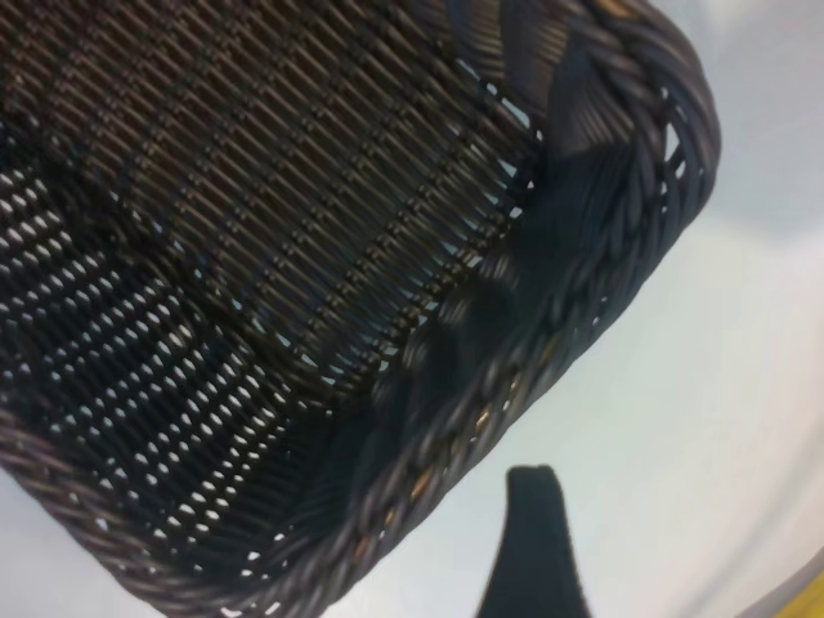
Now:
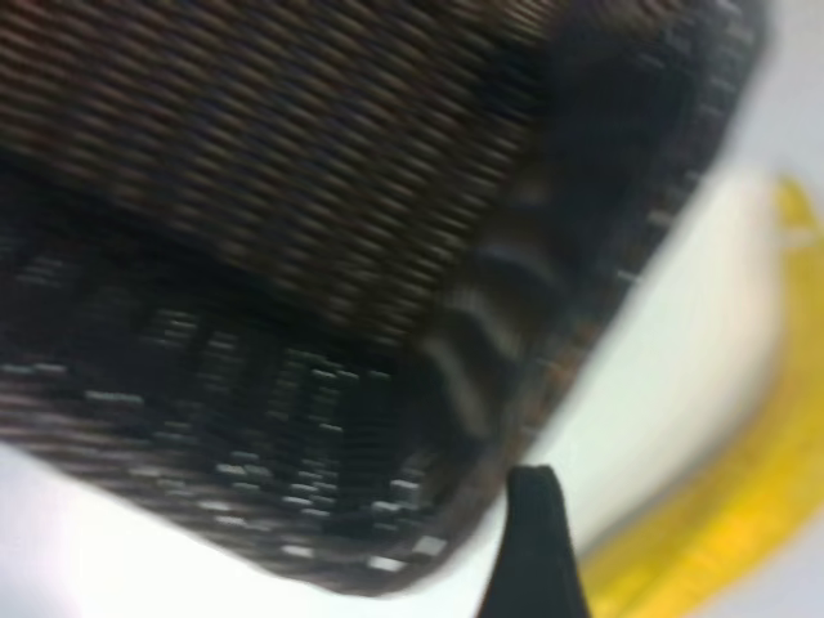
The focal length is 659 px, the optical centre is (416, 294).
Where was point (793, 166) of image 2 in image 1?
out of view
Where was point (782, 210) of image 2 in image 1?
out of view
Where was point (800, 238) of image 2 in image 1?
out of view
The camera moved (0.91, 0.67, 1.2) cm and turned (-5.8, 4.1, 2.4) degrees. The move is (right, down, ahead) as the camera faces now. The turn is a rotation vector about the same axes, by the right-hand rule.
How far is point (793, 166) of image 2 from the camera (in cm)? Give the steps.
In image 1: out of view, so can't triangulate
Depth by eye ≈ 27.3 cm
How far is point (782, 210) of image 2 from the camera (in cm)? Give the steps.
In image 1: out of view, so can't triangulate
Depth by eye ≈ 27.4 cm
